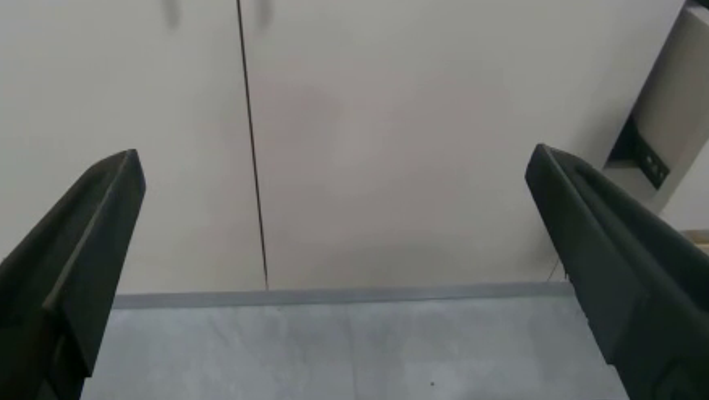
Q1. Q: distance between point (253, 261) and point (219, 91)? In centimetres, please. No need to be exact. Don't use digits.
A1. Twenty-five centimetres.

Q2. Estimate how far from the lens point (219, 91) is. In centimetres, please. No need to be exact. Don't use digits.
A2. Forty-eight centimetres.

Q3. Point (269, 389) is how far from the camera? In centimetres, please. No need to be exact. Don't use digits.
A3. Seventy-three centimetres.

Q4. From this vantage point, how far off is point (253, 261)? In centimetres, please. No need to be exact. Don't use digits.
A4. Sixty-six centimetres.

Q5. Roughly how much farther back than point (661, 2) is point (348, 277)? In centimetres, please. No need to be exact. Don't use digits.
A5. Twenty-two centimetres.

